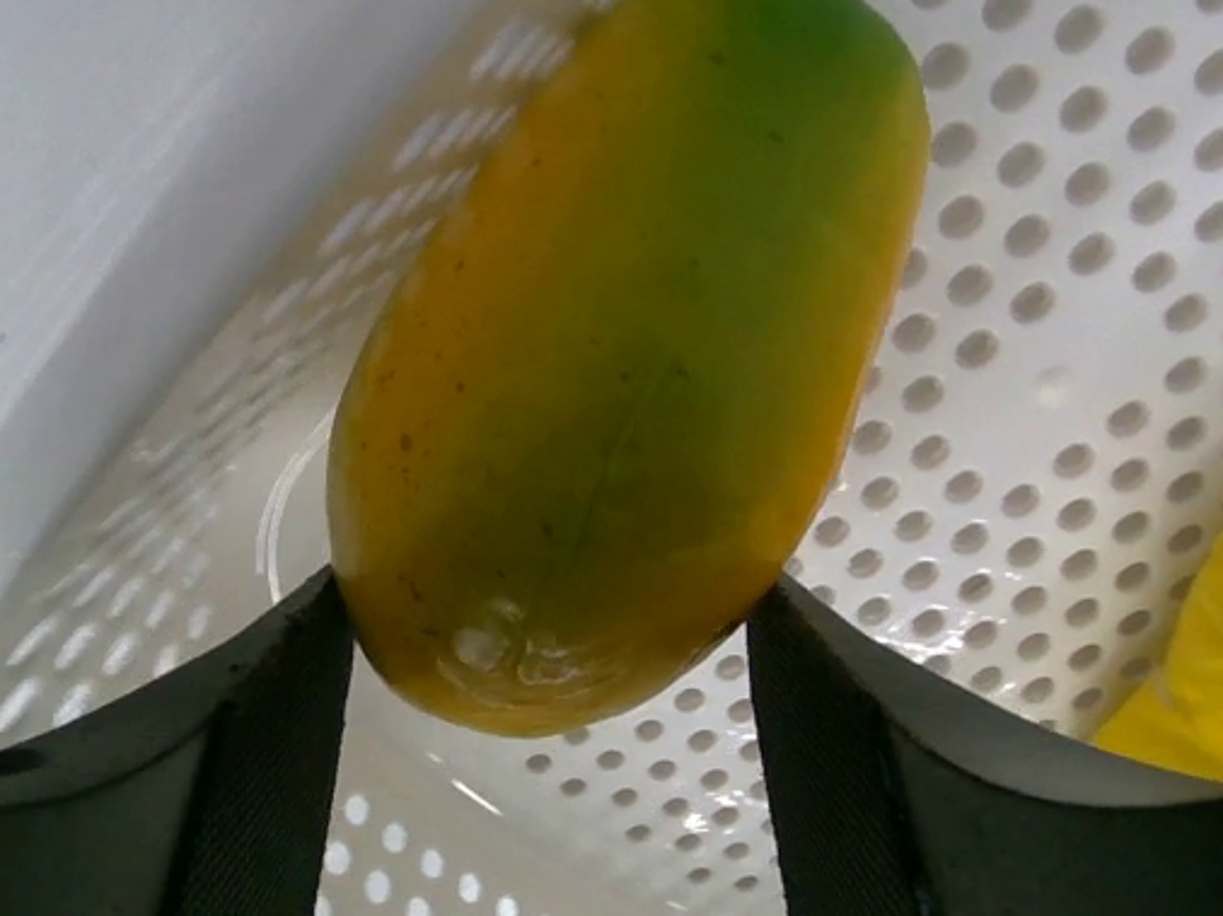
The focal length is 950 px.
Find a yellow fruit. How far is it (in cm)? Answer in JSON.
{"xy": [595, 412], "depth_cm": 11.3}
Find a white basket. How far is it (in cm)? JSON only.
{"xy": [1100, 375], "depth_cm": 17.0}
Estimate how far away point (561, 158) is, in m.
0.118
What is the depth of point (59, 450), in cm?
8.8
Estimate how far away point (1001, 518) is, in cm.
18.3
